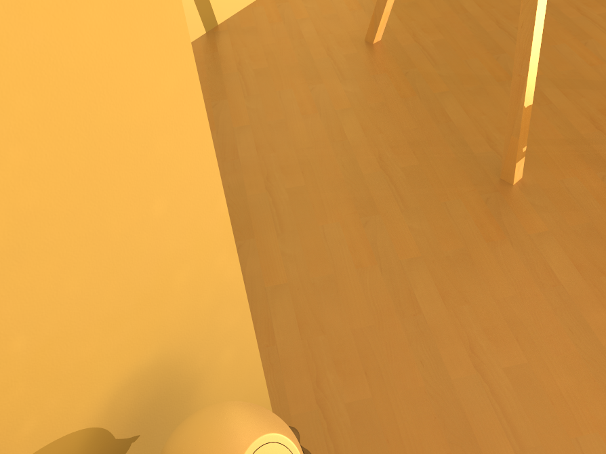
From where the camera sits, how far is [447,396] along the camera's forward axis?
4.55 ft

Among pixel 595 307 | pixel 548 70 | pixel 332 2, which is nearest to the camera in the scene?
pixel 595 307

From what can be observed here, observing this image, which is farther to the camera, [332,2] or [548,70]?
[332,2]

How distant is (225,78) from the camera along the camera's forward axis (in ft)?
8.21

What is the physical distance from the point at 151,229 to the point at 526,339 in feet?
3.44

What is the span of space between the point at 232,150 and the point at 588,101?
4.32ft

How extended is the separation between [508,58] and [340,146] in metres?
0.89

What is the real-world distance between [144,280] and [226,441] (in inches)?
9.7

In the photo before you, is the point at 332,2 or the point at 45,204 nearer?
the point at 45,204

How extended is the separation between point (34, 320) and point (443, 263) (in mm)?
1209

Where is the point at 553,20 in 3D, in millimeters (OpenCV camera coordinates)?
(1114, -918, 2661)

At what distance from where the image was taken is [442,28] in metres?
2.68

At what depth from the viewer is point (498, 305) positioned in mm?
1565

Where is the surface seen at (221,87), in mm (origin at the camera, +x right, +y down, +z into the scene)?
(-331, -568, 2454)

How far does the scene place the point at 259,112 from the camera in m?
2.30

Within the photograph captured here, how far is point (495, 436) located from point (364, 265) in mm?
583

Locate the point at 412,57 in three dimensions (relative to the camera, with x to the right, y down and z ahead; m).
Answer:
(0.46, -0.71, 2.52)

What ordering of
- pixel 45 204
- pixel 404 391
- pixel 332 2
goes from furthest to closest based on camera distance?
pixel 332 2 > pixel 404 391 > pixel 45 204

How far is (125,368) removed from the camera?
873mm

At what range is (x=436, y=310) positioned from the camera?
5.14 ft

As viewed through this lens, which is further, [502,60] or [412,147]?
[502,60]

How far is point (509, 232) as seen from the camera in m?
1.75

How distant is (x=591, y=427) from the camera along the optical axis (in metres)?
1.31
